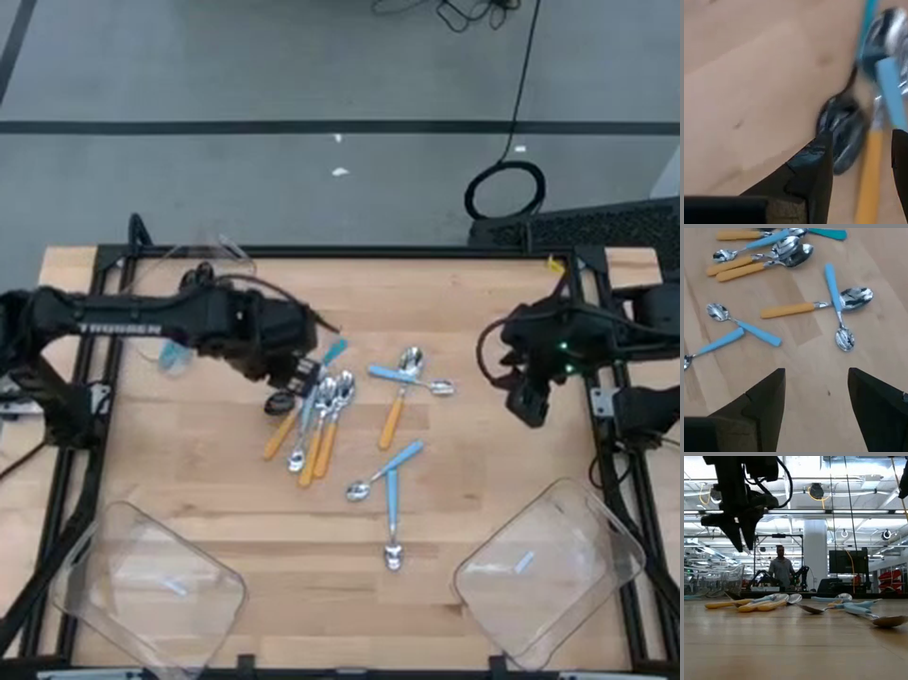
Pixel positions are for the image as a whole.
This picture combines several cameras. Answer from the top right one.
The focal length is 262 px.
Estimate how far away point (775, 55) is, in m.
0.212
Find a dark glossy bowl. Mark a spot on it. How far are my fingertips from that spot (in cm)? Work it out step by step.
Where the fingertips would meet: at (859, 144), depth ≈ 11.0 cm
Dark glossy bowl: at (841, 125), depth ≈ 20.8 cm
Ahead = object depth − fingertip depth = 20.8 − 11.0 = 9.8 cm
Right of the fingertips ≈ -0.5 cm
Down from the fingertips ≈ 0.2 cm
Total distance = √(ahead² + right² + down²) = √(9.8² + (-0.5)² + 0.2²) = 9.8 cm
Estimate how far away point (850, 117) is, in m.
0.211
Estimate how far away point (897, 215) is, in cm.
24.0
